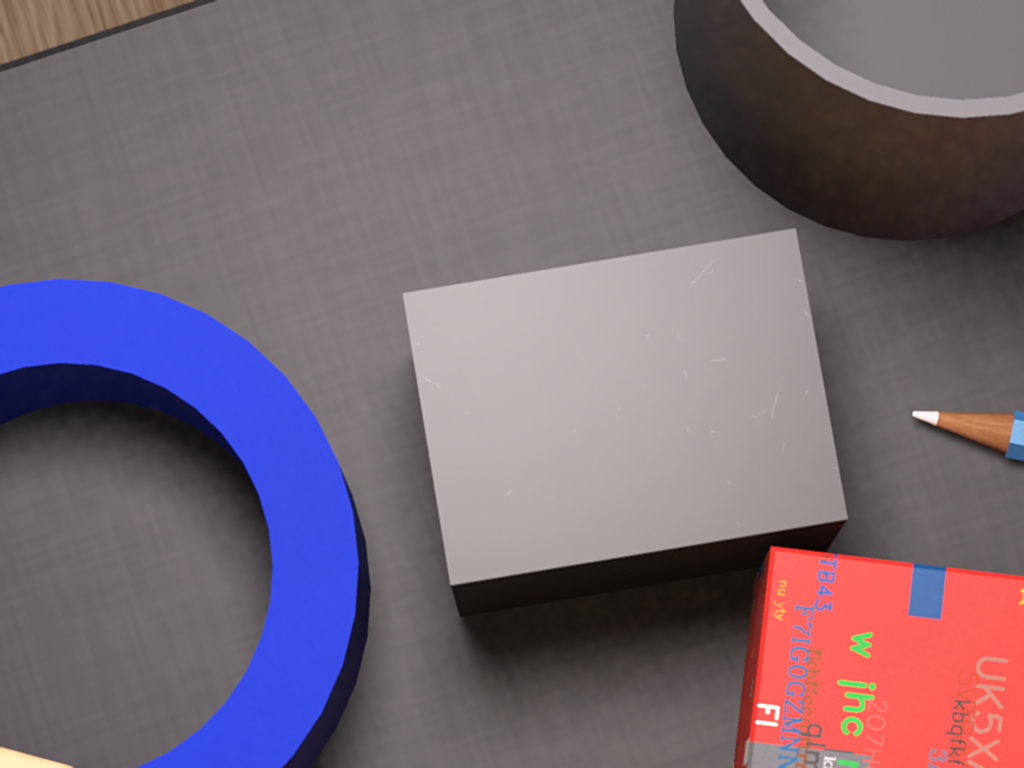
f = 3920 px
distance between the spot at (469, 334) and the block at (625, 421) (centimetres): 3.2
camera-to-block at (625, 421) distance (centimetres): 69.2
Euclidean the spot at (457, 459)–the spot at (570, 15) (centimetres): 11.8
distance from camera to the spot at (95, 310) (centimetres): 71.3
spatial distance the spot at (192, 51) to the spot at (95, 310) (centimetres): 7.8
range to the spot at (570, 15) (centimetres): 76.9
